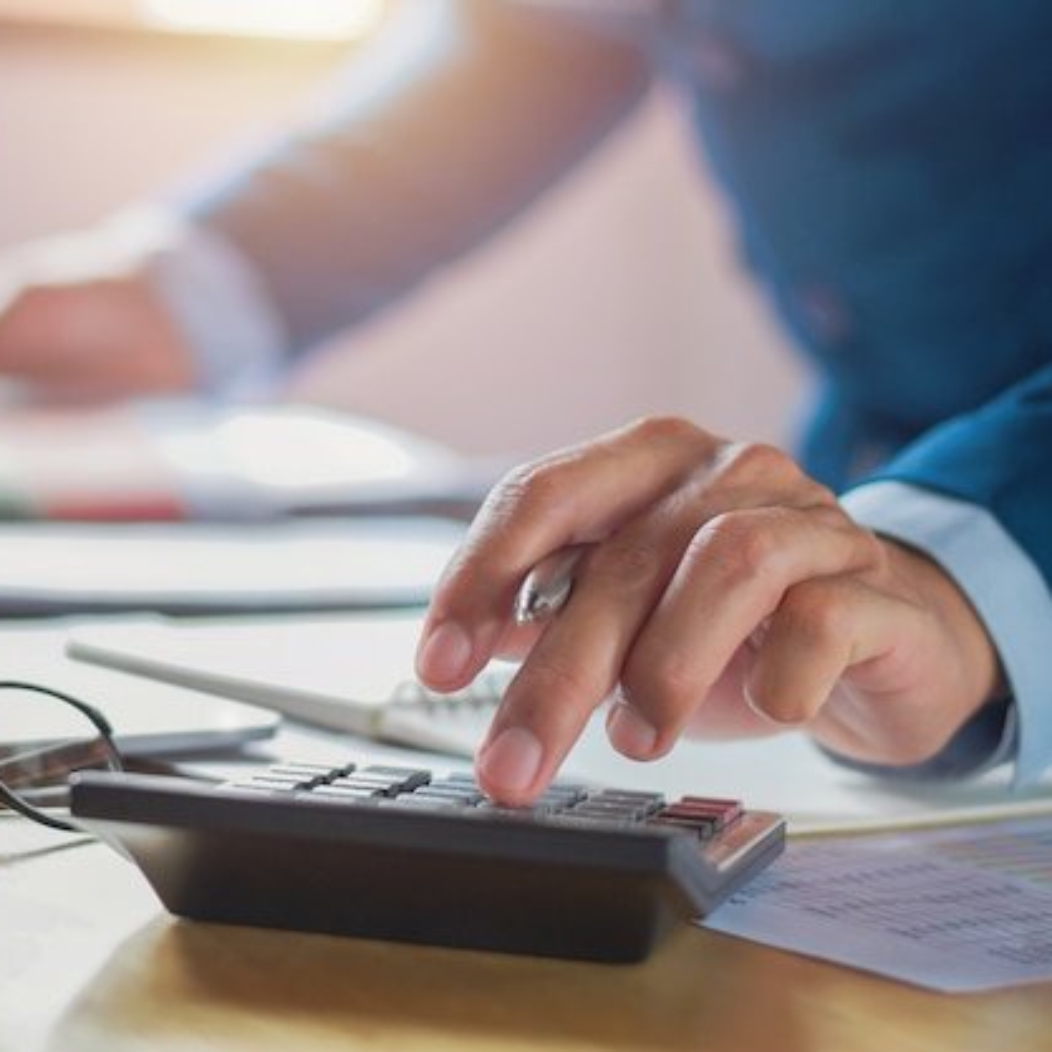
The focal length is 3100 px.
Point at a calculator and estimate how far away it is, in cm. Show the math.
Pixel: (430, 853)
Edges: (76, 813), (763, 869)
Apparent size = sqrt((763 - 76)^2 + (869 - 813)^2) = 689 px
Real size: about 14.0 cm
Distance = focal length * real size / apparent size = 3100 * 14.0 / 689 = 63.0 cm
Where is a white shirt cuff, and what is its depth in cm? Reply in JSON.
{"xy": [1002, 614], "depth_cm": 82.0}
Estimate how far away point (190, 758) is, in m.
0.819
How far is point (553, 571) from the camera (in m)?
0.737
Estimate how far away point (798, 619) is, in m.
0.725
